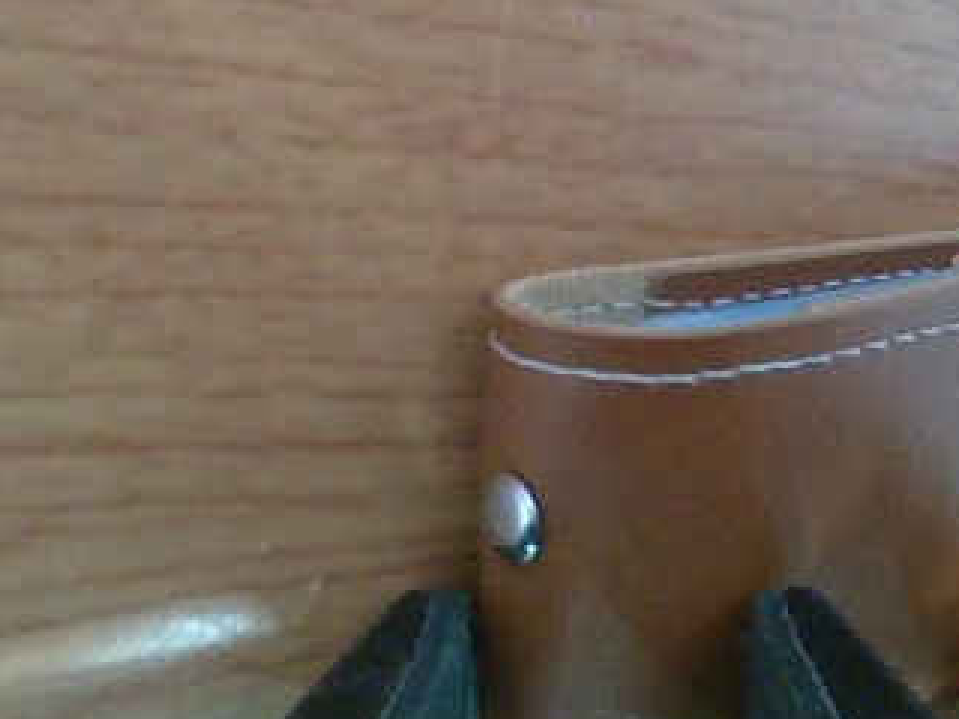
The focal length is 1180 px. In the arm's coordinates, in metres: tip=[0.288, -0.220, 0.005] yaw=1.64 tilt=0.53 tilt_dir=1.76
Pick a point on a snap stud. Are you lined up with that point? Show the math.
Snap stud: pixel (510, 516)
Spot straight below the gripper: (603, 663)
Error right in the picture ≈ -0.009 m
Error up in the picture ≈ 0.018 m
Picture right, in the arm's axes = (cos(yaw), sin(yaw)) = (cos(1.64), sin(1.64)) = (-0.069, 0.998)
Picture up, in the arm's axes = (-sin(yaw), cos(yaw)) = (-0.998, -0.069)
Move = error right * picture right + error up * picture up = -0.009 * (-0.069, 0.998) + 0.018 * (-0.998, -0.069) = (-0.017, -0.010) m
New position = tip + move = (0.288, -0.220) + (-0.017, -0.010) = (0.271, -0.230) m
Length of the move = sqrt((-0.017)^2 + (-0.010)^2) = 0.01972 m
Lined up (within 0.02 m)? 0.01972 < 0.02, so yes
